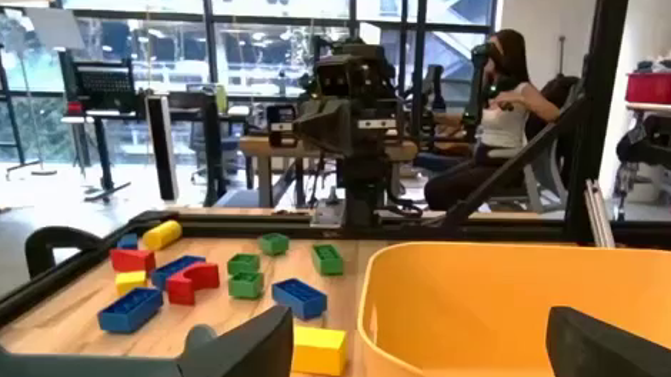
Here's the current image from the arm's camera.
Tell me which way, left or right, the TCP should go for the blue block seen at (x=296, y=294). Left
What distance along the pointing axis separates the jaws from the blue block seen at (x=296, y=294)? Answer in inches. 11.1 inches
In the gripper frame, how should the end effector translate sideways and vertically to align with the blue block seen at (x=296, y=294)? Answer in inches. Left by 3.5 inches, down by 5.0 inches
